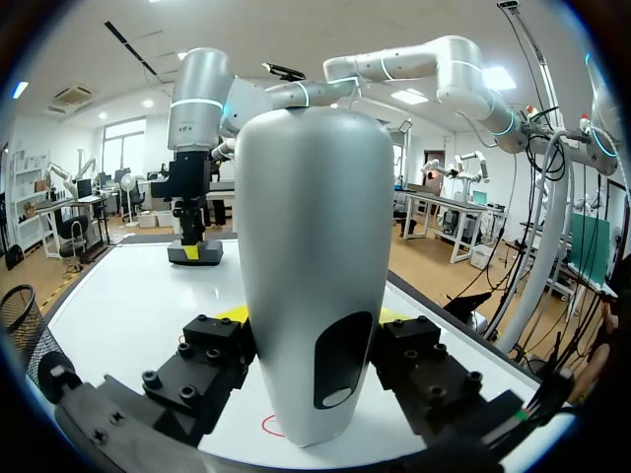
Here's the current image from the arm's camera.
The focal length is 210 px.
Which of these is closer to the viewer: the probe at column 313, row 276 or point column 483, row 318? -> probe at column 313, row 276
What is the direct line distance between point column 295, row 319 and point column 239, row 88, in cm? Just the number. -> 39.8
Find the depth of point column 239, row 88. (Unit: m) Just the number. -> 0.301
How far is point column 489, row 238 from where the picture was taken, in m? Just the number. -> 3.253
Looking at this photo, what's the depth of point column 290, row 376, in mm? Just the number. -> 73
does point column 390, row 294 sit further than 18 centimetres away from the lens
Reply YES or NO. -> YES
